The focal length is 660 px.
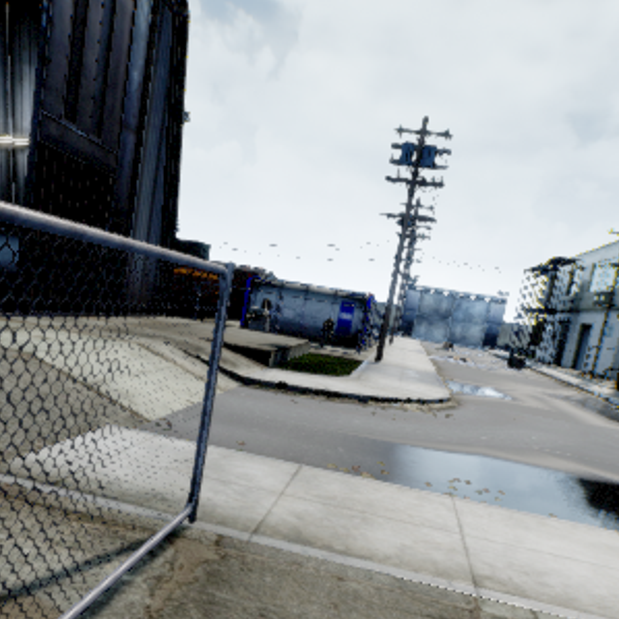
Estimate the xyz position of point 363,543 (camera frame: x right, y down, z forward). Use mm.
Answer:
(467, 2098, 5707)

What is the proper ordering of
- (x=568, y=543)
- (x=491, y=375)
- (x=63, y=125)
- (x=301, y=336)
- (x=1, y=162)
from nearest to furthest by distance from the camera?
(x=568, y=543) < (x=63, y=125) < (x=1, y=162) < (x=491, y=375) < (x=301, y=336)

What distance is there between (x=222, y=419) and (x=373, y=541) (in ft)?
19.1

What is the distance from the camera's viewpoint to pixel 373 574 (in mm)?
5045

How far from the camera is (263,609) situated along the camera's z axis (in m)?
4.09

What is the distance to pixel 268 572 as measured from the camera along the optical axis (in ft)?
15.4

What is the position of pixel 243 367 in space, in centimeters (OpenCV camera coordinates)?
(-180, 161, 1730)

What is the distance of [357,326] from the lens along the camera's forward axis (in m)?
36.3

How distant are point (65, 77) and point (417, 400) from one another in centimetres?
1238

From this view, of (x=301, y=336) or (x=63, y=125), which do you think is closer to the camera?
(x=63, y=125)

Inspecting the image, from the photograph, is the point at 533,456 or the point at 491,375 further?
the point at 491,375

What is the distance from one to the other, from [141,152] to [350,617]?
21460 millimetres

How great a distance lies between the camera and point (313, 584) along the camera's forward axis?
4.63 metres

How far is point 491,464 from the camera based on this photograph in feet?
37.4

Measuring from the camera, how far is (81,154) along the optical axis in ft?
62.3

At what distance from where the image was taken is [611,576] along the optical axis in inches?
239

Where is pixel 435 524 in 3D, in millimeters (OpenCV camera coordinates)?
(1273, 2231, 6668)

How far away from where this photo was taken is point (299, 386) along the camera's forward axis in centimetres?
1603

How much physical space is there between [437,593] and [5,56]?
27726 millimetres

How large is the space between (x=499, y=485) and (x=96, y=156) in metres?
15.2

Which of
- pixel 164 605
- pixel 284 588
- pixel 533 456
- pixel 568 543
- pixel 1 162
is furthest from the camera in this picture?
pixel 1 162

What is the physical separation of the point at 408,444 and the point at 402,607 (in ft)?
24.7

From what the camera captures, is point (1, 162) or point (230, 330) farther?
point (1, 162)
